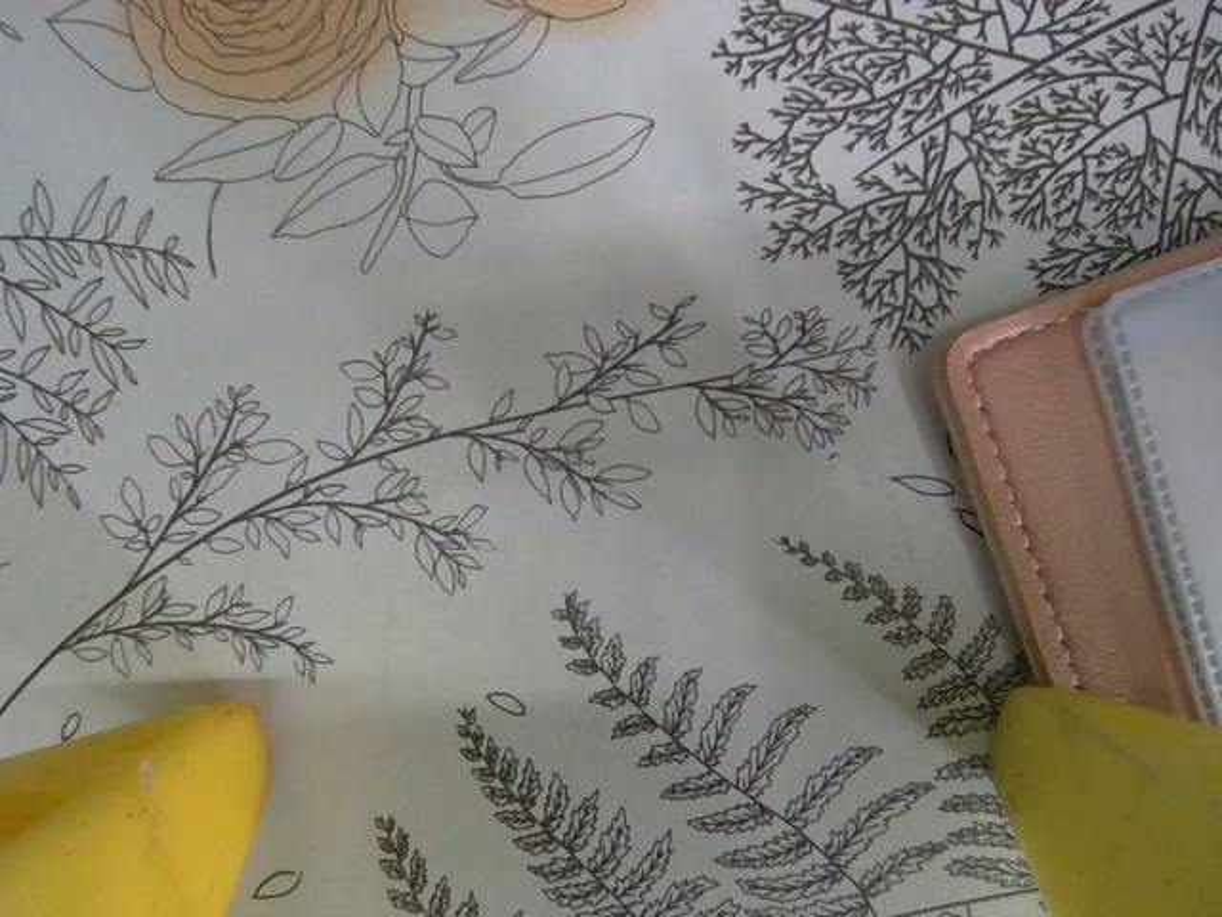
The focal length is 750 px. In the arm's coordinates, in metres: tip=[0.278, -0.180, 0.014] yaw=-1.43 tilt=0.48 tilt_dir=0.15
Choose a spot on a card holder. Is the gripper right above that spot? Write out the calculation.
Card holder: at (1037, 430)
Going straight down, the gripper lands at: (631, 728)
Error right in the picture ≈ 0.051 m
Error up in the picture ≈ 0.037 m
Picture right, in the arm's axes = (cos(yaw), sin(yaw)) = (cos(-1.43), sin(-1.43)) = (0.140, -0.990)
Picture up, in the arm's axes = (-sin(yaw), cos(yaw)) = (0.990, 0.140)
Move = error right × picture right + error up × picture up = 0.051 × (0.140, -0.990) + 0.037 × (0.990, 0.140) = (0.044, -0.045) m
Goal = tip + move = (0.278, -0.180) + (0.044, -0.045) = (0.322, -0.225) m
Length of the move = √(0.044² + (-0.045)²) = 0.063 m
Lined up (within 0.02 m)? 0.063 ≥ 0.02, so no
